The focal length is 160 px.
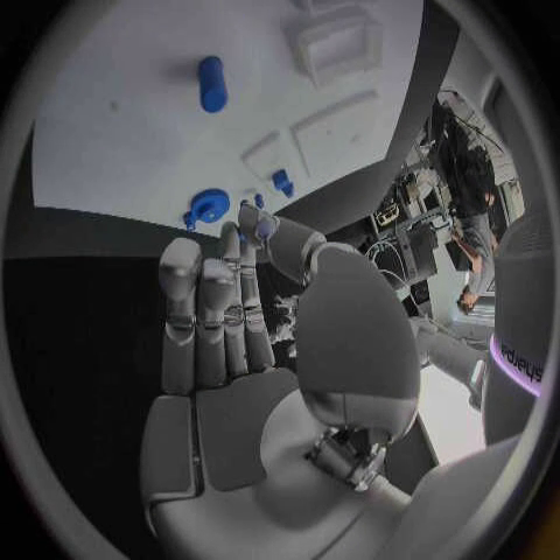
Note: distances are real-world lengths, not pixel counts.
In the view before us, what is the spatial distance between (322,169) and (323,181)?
0.041 m

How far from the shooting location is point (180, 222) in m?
0.231

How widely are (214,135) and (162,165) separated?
61mm

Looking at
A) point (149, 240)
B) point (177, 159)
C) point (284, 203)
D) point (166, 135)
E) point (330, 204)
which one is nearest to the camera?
point (166, 135)

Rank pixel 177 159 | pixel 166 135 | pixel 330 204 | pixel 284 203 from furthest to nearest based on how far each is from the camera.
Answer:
1. pixel 330 204
2. pixel 284 203
3. pixel 177 159
4. pixel 166 135

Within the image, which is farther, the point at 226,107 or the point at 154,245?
the point at 154,245

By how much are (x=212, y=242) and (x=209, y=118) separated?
29.0cm

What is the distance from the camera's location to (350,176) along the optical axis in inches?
11.15

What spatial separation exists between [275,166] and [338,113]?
0.102m

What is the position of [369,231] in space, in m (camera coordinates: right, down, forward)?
(0.857, -0.351, 1.258)

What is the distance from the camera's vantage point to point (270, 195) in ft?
0.892

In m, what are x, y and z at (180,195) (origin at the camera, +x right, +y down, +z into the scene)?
(-0.130, -0.092, 0.179)

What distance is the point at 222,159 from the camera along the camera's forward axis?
159 mm

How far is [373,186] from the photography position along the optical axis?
0.348 meters

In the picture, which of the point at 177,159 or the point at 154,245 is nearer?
the point at 177,159

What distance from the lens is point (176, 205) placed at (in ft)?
0.632

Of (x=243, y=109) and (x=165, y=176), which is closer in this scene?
(x=243, y=109)

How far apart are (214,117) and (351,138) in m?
0.182

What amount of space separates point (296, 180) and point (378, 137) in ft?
0.498

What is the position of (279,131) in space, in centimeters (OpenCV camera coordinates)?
(0.4, -13.5, 14.8)

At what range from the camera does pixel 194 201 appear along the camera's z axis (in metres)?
0.198

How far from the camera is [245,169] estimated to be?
7.48 inches

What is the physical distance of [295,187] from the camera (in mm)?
268
